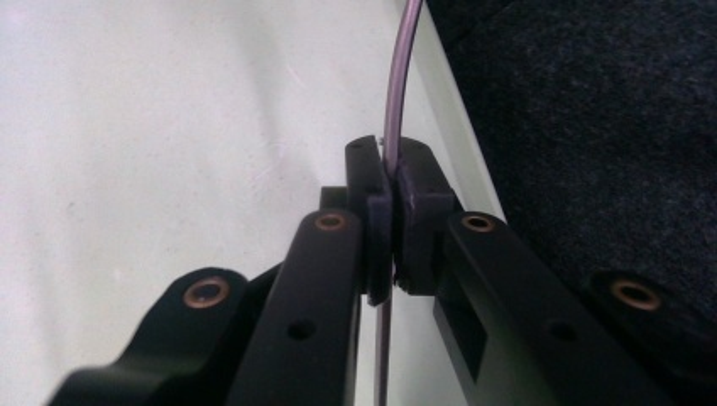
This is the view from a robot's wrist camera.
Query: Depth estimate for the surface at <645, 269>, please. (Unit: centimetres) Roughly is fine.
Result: Around 17 cm.
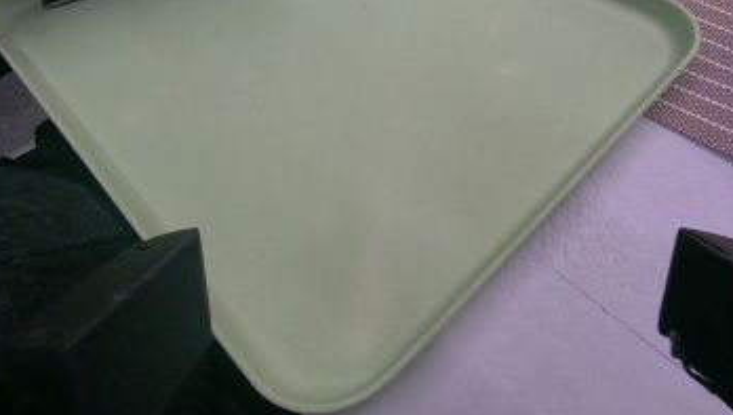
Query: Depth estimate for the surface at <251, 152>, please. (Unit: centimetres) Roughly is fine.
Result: Around 23 cm.
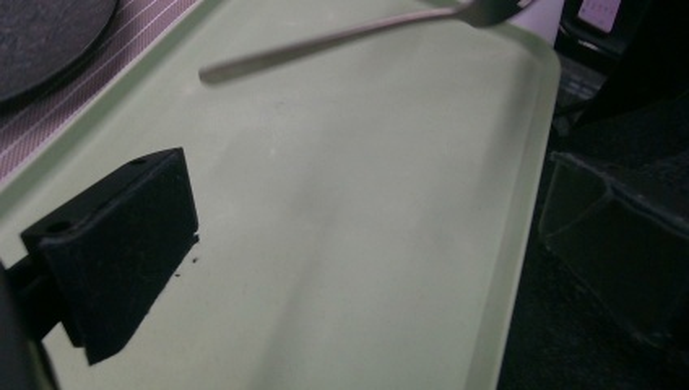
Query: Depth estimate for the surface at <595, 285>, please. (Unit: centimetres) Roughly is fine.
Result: Around 7 cm.
